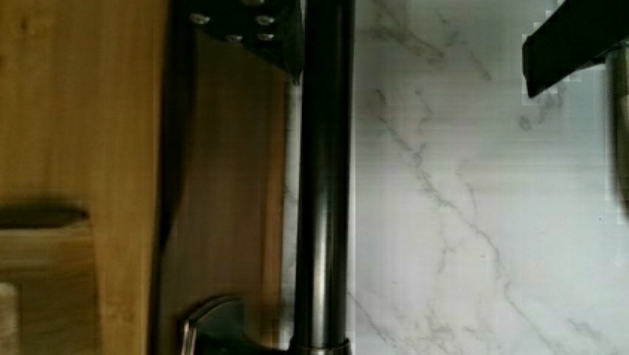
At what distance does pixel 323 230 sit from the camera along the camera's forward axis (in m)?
0.183

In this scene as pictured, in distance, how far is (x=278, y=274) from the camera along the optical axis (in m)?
0.264

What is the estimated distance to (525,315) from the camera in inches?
9.24

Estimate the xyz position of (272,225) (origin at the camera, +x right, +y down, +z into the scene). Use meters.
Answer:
(-0.024, 0.027, 0.260)

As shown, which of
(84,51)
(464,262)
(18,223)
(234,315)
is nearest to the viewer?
(18,223)

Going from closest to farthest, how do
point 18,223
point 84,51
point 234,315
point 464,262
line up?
point 18,223, point 84,51, point 234,315, point 464,262

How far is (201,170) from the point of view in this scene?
0.189 metres

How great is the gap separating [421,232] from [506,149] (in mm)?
63

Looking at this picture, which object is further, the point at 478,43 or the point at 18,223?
the point at 478,43

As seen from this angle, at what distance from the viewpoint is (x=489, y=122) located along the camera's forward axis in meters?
0.246

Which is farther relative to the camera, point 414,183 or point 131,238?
point 414,183

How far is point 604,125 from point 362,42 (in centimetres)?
13.6

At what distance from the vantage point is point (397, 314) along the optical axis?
0.253 m

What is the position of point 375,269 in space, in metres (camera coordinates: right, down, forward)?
(0.034, 0.052, 0.259)

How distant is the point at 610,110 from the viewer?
22.8 cm

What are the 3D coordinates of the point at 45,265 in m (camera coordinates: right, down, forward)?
(-0.081, 0.027, 0.141)

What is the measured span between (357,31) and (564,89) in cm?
11.7

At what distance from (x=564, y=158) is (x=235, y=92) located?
0.169 meters

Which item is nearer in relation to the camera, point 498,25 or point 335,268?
point 335,268

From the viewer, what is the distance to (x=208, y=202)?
7.70 inches

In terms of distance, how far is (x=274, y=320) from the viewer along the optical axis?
0.850 ft

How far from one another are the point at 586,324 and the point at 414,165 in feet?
0.380

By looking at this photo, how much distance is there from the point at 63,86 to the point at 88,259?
0.064 meters
